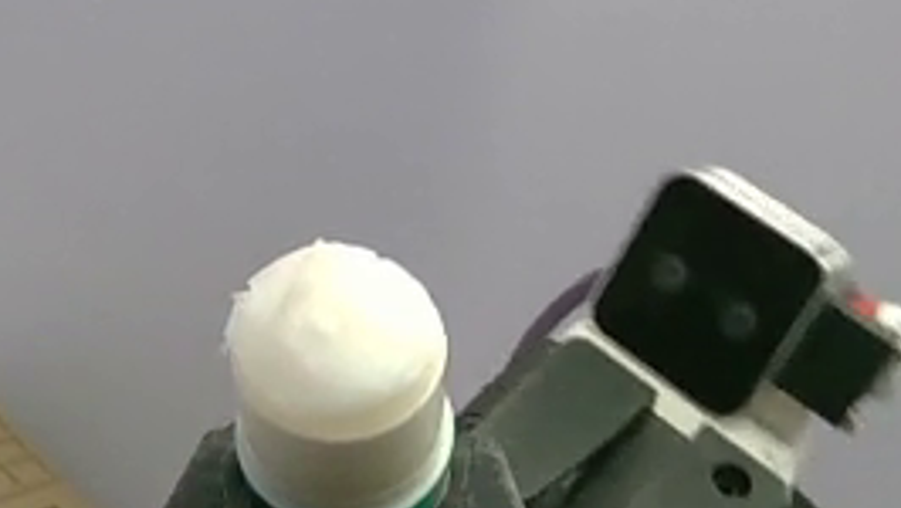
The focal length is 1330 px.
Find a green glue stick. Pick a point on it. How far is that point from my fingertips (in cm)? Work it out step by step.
Where the fingertips would meet: at (364, 466), depth ≈ 14.9 cm
Green glue stick: at (333, 333), depth ≈ 10.9 cm
Ahead = object depth − fingertip depth = 10.9 − 14.9 = -4.0 cm
Right of the fingertips ≈ -0.1 cm
Down from the fingertips ≈ -1.6 cm
Distance = √(ahead² + right² + down²) = √((-4.0)² + (-0.1)² + (-1.6)²) = 4.3 cm
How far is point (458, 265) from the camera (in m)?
0.833
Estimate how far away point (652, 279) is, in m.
0.291
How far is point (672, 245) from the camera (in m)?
0.288
